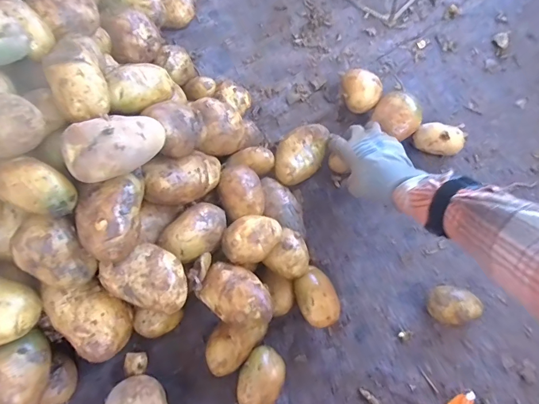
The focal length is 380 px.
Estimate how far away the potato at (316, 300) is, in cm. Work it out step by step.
Edges: (309, 265), (337, 321)
True span ≈ 8.5 cm
Apparent span = √((337 − 309)² + (321 − 265)²) = 63 px
Distance = focal length × true span ÷ apparent span = 380 × 8.5 ÷ 63 = 51.3 cm
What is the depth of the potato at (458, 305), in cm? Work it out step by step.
Edges: (426, 305), (483, 305)
True span ≈ 7.7 cm
Apparent span = 483 − 426 = 57 px
Distance = focal length × true span ÷ apparent span = 380 × 7.7 ÷ 57 = 51.3 cm
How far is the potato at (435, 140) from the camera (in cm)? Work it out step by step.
Edges: (414, 133), (464, 145)
True span ≈ 8.1 cm
Apparent span = √((464 − 414)² + (145 − 133)²) = 51 px
Distance = focal length × true span ÷ apparent span = 380 × 8.1 ÷ 51 = 60.4 cm
